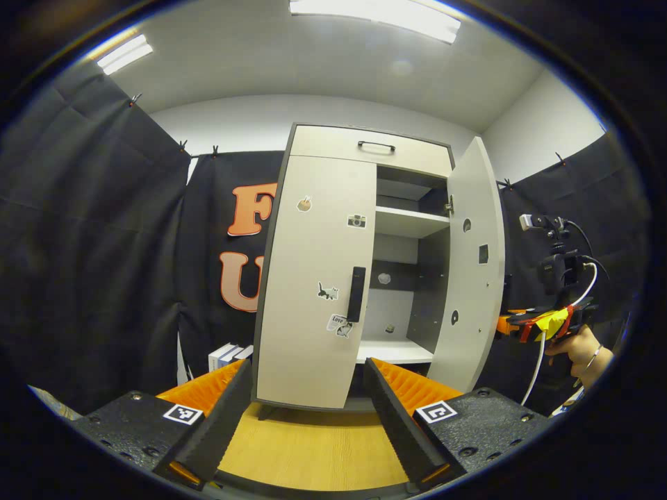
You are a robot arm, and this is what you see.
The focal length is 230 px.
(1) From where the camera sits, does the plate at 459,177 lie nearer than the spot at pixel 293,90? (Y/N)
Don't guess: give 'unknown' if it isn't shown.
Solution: unknown
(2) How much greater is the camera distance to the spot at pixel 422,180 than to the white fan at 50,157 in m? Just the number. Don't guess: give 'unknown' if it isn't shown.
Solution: unknown
